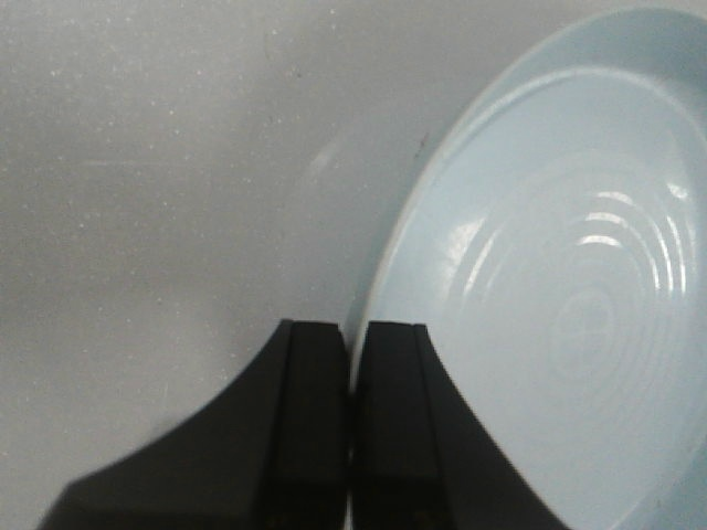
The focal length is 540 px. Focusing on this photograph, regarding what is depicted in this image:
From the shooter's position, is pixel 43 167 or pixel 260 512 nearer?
pixel 260 512

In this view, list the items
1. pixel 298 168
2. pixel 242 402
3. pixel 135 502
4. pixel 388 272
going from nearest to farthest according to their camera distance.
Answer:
pixel 135 502
pixel 242 402
pixel 388 272
pixel 298 168

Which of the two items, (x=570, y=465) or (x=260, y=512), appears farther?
(x=570, y=465)

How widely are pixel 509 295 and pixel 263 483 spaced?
0.105 meters

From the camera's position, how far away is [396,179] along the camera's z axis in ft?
0.553

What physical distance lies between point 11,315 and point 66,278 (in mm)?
16

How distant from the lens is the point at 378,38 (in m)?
0.164

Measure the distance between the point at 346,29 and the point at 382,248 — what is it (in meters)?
0.066

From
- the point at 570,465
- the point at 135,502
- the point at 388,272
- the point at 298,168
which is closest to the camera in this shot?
the point at 135,502

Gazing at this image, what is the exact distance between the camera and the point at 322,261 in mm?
164

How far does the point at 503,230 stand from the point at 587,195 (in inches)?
1.22

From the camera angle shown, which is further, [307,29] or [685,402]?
[685,402]

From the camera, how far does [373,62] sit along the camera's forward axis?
0.537 ft

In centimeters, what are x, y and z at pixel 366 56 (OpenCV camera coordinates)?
(0.4, -5.5, 16.3)

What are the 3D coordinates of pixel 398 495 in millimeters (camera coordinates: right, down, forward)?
(6, 34, 73)

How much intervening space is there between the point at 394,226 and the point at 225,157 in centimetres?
5.2

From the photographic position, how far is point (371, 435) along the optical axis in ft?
0.262

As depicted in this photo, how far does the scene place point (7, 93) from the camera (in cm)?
13.6

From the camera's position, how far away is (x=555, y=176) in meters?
0.155

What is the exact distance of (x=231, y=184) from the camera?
0.506 ft

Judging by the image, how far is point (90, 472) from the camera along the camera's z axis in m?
0.149

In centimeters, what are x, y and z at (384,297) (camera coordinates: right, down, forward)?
(0.8, 1.5, 13.8)

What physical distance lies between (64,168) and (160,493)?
0.105 m
